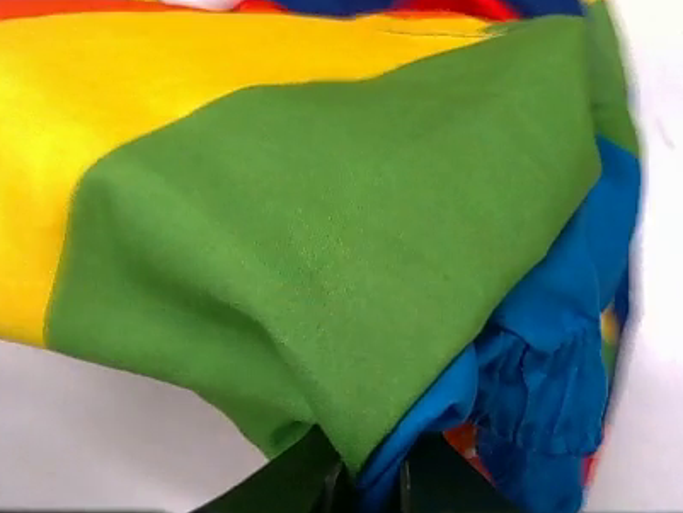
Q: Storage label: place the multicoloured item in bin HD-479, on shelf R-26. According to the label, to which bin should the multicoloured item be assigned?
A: Bin HD-479.
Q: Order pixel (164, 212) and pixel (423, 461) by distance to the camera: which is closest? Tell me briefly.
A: Pixel (423, 461), it seems.
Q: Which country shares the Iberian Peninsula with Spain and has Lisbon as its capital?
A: The country is Portugal.
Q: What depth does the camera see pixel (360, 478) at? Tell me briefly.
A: Close to 9.4 cm.
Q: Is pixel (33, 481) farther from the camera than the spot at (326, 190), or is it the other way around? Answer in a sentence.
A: Pixel (33, 481), it's more distant.
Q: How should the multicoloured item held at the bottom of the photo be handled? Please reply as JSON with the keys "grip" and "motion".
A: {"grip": "hold it firmly but gently, without pinching so hard that it is damaged", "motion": "lift it slowly and let the loose parts hang freely so that they do not snag"}
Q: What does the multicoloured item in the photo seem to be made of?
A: It seems to be made of a soft woven fabric.
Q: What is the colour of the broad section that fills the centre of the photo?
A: The broad section in the centre is green.
